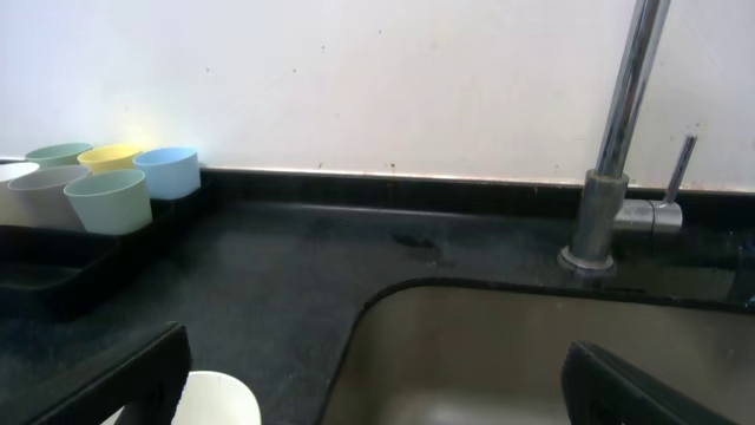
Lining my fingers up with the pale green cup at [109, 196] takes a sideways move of 281 mm left.
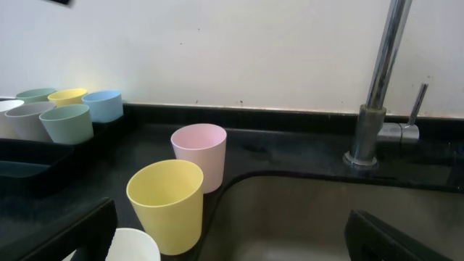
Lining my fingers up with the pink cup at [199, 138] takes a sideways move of 55 mm left.
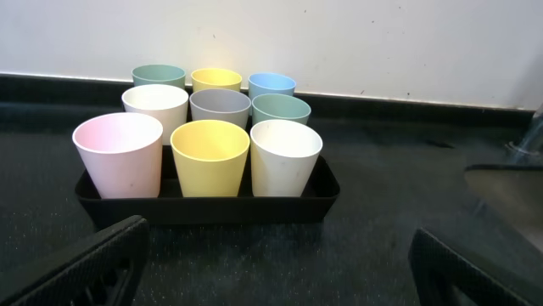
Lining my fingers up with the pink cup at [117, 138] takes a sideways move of 161 mm left.
